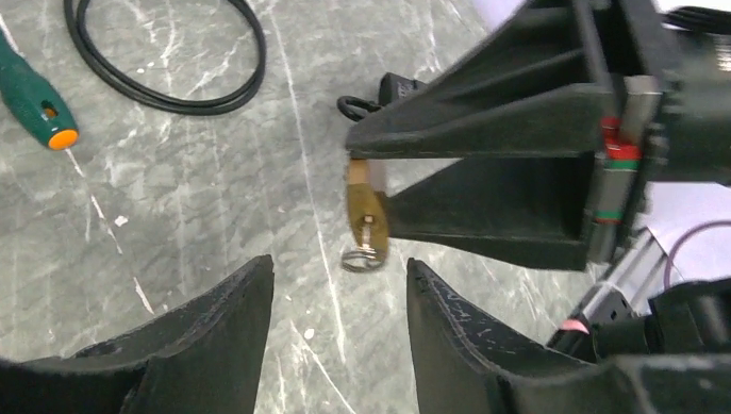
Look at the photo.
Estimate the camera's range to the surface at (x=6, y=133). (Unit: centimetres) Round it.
About 27 centimetres.
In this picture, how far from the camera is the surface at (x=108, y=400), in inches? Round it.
Looks like 2 inches.
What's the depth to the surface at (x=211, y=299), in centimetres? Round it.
That's 10 centimetres.
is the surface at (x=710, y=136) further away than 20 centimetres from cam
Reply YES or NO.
NO
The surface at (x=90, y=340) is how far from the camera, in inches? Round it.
10 inches, roughly.
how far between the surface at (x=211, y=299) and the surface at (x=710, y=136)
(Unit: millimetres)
162 millimetres or so.
